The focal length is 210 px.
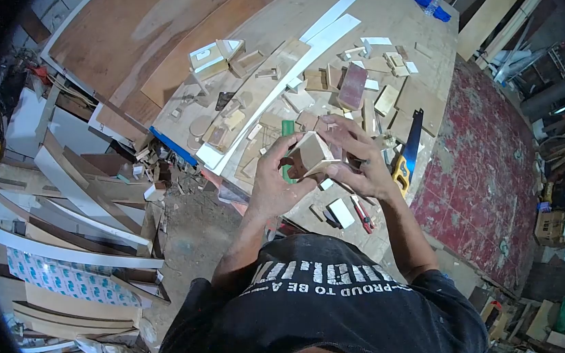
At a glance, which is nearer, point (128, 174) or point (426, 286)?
point (426, 286)

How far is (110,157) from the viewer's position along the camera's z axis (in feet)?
3.863

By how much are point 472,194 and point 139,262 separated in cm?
293.3

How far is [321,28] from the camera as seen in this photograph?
2.807 feet

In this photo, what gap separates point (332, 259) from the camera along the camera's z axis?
344 millimetres

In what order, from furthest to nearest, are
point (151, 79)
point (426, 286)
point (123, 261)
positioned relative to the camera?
1. point (123, 261)
2. point (151, 79)
3. point (426, 286)

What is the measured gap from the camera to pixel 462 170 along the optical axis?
1383mm

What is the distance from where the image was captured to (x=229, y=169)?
777 mm

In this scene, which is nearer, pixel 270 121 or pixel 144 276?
pixel 270 121

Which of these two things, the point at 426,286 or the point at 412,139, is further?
the point at 412,139

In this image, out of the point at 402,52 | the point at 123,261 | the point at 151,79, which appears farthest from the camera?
the point at 123,261

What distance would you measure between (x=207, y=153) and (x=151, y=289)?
141.0 cm

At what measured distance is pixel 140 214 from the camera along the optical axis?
143.8 cm

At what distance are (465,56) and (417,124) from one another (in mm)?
2109

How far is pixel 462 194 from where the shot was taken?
134.2cm

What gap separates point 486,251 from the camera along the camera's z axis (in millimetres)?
1251

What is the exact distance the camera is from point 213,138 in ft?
2.399

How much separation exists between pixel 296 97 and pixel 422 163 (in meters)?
0.607

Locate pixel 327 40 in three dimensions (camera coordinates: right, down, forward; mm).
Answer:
(196, -652, 833)

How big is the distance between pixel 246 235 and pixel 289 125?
0.547m

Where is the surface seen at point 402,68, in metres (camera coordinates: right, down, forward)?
(0.579, -0.544, 0.818)

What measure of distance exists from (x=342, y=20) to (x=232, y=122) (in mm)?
804

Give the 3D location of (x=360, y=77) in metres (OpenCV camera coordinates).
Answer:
(0.323, -0.424, 0.776)
